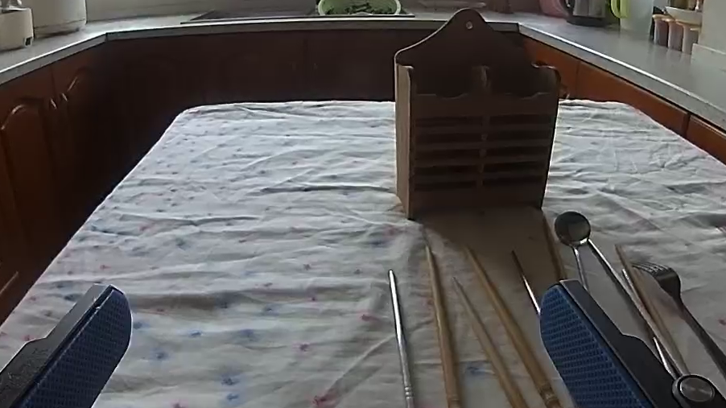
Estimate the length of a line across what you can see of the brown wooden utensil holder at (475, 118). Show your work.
True span ≈ 19.3 cm
Edge pixels: (476, 10), (479, 209)
Span in the image = √((479 − 476)² + (209 − 10)²) = 199 px
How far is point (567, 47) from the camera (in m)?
1.191
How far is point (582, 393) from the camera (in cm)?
8.1
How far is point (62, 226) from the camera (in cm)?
132.8
